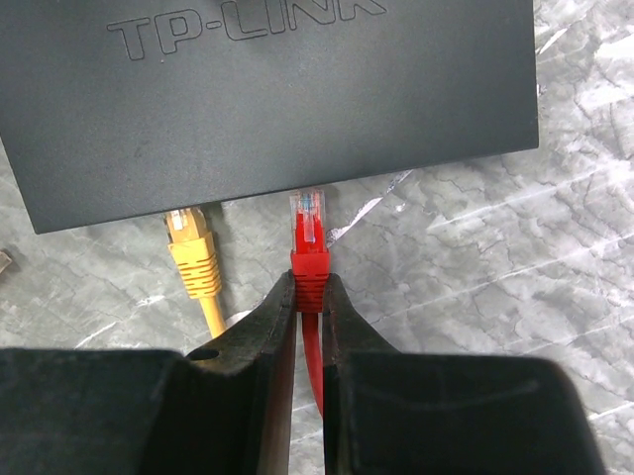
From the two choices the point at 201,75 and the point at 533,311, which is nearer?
the point at 201,75

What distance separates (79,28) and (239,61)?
0.151ft

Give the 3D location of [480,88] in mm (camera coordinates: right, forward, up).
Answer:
(45, 112, 43)

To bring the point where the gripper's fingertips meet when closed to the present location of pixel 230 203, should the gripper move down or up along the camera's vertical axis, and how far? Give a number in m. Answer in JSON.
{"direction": "up", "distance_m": 0.030}

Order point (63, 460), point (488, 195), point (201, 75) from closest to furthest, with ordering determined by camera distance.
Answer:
point (63, 460) → point (201, 75) → point (488, 195)

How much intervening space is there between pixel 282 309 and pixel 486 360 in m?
0.076

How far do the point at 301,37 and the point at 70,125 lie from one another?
7.3 centimetres

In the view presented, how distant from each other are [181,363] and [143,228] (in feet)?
0.419

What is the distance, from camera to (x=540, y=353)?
16.0 cm

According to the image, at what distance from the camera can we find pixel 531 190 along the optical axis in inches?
5.67

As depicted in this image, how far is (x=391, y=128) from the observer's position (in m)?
0.115

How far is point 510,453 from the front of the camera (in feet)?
0.095

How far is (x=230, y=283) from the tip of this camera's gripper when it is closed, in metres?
0.032

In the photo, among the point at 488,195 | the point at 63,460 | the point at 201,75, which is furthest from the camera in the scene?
the point at 488,195

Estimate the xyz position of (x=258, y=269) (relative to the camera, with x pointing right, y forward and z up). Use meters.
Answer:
(-0.026, 0.151, -0.013)

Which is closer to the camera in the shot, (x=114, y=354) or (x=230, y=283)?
(x=114, y=354)

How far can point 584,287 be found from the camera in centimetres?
15.3

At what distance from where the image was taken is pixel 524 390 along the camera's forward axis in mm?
32

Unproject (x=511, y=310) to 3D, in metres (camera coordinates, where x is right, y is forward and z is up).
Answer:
(0.075, 0.155, -0.030)

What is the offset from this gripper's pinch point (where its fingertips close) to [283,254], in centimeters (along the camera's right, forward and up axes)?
(-1.0, 0.1, 1.1)

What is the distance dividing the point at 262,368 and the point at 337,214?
8.9cm

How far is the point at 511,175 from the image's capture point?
0.143 m

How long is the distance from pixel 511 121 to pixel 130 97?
113mm

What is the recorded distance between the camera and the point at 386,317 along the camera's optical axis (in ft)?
0.511

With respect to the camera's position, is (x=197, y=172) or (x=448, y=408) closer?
(x=448, y=408)

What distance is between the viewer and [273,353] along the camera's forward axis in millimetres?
75

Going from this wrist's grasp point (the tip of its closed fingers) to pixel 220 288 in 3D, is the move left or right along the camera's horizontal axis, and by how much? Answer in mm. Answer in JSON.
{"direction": "left", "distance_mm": 34}
